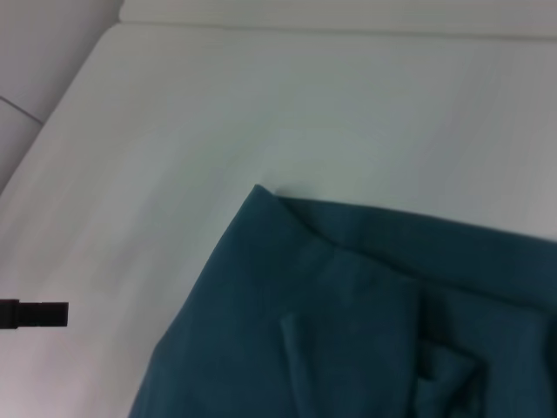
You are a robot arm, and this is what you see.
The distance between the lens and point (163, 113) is fifty-seven centimetres.
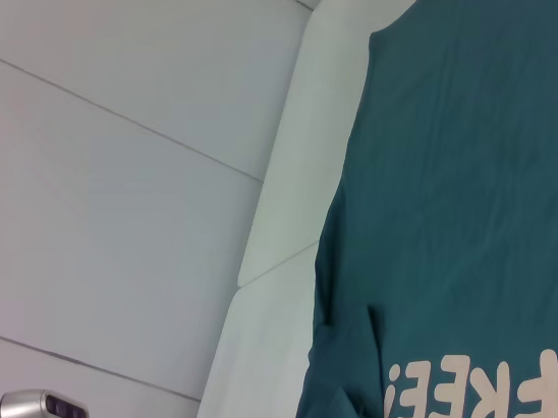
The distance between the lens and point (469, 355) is forty-one centimetres.
